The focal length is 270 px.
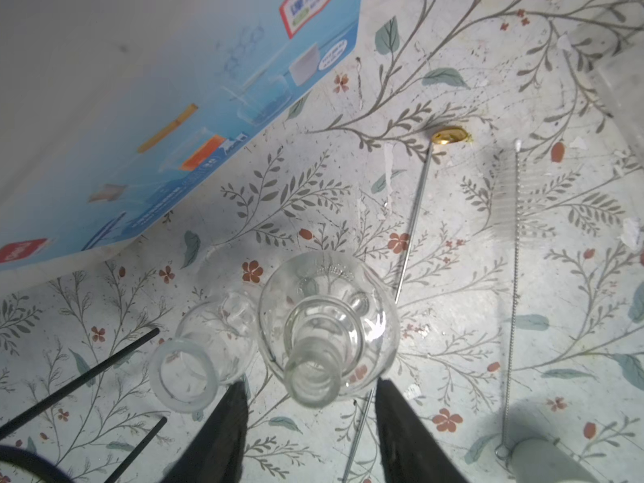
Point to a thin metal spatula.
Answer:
(413, 217)

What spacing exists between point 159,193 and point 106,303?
5.14 inches

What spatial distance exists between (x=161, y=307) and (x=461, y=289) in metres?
0.218

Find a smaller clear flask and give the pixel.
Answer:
[196,359]

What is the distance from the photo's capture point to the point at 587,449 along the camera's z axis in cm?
18.5

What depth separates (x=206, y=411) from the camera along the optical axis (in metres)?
0.214

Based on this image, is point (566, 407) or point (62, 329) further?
point (62, 329)

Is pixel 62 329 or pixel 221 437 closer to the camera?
pixel 221 437

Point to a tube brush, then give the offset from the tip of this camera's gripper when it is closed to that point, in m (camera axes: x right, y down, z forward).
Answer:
(516, 250), offset (0.119, -0.046, 0.071)

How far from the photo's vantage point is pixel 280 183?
18.4 cm

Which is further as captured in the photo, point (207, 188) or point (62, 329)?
point (62, 329)

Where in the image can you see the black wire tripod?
(49, 397)

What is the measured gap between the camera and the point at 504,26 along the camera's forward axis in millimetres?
160

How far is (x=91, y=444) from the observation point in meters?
0.232

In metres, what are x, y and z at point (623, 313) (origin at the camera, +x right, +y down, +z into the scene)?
(0.183, 0.041, 0.172)

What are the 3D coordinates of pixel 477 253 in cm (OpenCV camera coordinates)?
(9.8, 0.7, 17.7)

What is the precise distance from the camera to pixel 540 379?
0.183m

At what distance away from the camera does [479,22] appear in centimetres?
16.0

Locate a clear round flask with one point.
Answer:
(327, 318)

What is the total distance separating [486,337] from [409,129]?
0.136 meters

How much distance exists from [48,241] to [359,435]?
0.707 ft

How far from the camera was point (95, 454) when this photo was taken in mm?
232
